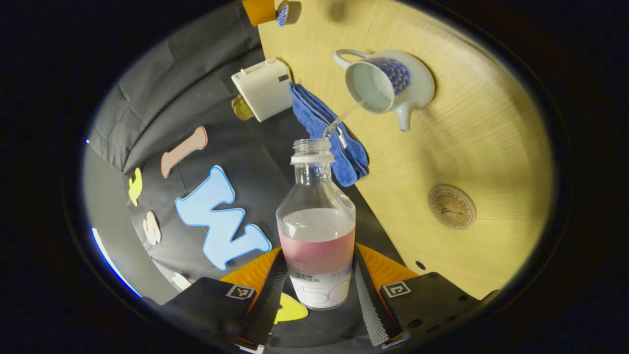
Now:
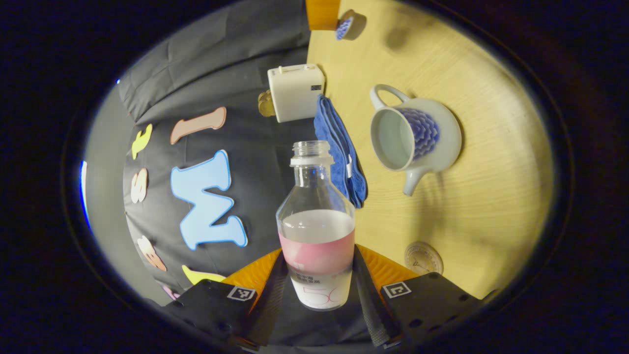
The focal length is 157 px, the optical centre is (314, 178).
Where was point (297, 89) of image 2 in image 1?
[266, 85]
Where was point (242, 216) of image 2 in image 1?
[257, 221]
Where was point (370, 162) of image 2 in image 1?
[359, 126]
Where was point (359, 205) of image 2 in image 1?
[365, 172]
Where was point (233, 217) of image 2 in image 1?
[249, 225]
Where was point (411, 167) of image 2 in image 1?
[396, 104]
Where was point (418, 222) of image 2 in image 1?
[429, 164]
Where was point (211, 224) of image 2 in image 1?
[231, 239]
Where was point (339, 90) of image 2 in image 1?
[306, 72]
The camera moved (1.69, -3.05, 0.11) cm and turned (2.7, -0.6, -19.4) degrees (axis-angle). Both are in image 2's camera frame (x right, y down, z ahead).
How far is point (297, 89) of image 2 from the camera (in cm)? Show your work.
Match in image 1: (266, 85)
Lens distortion: too large to triangulate
Depth ≈ 38.8 cm
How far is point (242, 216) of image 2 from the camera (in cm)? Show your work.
Match in image 1: (257, 221)
Lens distortion: too large to triangulate
Depth ≈ 48.0 cm
